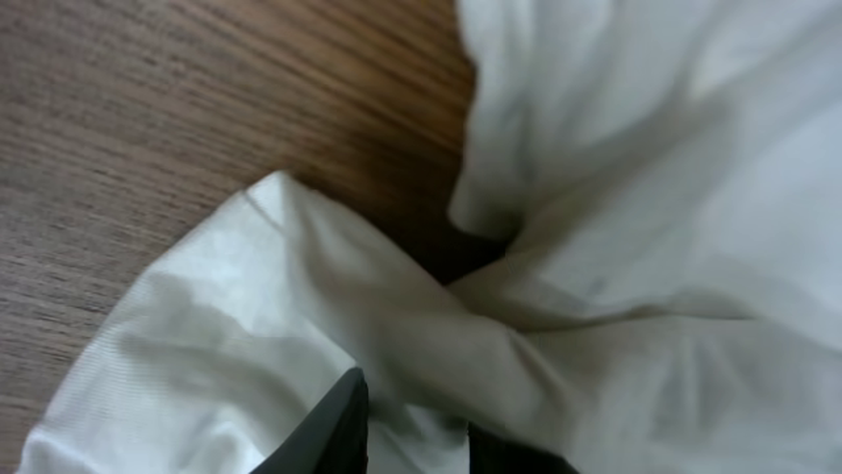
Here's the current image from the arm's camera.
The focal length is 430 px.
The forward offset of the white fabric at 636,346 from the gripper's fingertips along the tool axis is 0.7 inches.
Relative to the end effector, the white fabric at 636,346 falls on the right.
